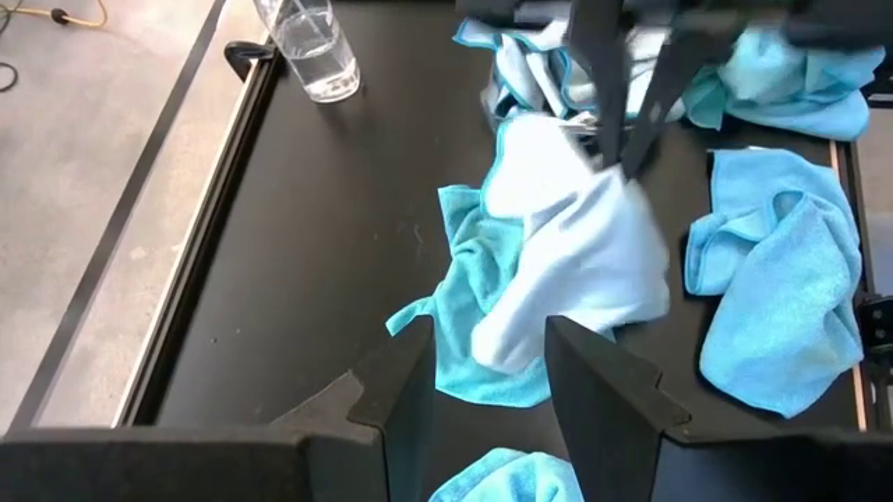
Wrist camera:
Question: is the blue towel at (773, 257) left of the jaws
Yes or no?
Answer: No

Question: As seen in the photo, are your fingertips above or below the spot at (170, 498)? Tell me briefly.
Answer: The fingertips appear above the spot at (170, 498) in the photo.

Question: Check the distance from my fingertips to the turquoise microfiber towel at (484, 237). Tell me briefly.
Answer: 392 mm from the fingertips.

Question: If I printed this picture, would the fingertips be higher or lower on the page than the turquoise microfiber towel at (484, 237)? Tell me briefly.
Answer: The fingertips are lower in the picture.

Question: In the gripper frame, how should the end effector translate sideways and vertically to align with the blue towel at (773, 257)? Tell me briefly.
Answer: It's 295 mm to the right and 91 mm down.

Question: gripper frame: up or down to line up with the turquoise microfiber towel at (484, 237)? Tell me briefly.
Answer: Shift down.

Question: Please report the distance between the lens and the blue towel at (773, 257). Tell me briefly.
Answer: Roughly 425 mm.

